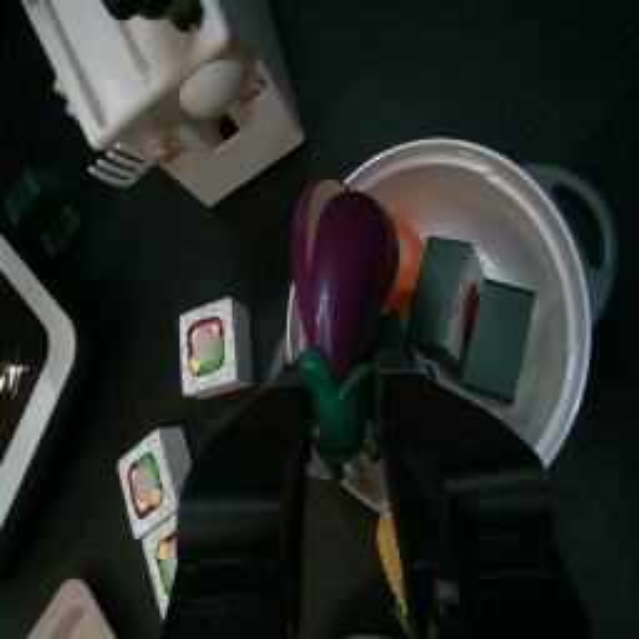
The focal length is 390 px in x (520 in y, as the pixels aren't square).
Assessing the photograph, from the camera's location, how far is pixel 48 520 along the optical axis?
0.267 metres

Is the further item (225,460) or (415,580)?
(415,580)

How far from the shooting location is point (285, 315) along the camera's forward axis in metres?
0.229

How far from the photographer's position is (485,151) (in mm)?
153

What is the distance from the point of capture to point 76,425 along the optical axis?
10.63 inches

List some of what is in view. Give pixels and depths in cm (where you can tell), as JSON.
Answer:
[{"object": "purple eggplant", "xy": [340, 263]}, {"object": "pot", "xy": [542, 238], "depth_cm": 14.9}]

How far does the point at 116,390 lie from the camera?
26.3 centimetres

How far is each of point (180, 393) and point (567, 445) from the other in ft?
0.693

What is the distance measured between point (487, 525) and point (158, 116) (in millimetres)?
166

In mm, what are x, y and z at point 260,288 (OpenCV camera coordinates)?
(-37, -13, 237)

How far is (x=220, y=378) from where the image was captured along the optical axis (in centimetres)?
21.5

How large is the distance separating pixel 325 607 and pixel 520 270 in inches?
6.14

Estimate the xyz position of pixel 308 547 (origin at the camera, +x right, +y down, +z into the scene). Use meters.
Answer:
(-0.007, 0.092, 0.208)

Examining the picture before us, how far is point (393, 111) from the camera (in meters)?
0.224

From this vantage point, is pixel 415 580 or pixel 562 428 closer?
pixel 415 580

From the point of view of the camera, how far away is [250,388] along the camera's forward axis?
0.230m

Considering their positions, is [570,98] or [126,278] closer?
[570,98]

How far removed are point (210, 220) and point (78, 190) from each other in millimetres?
126
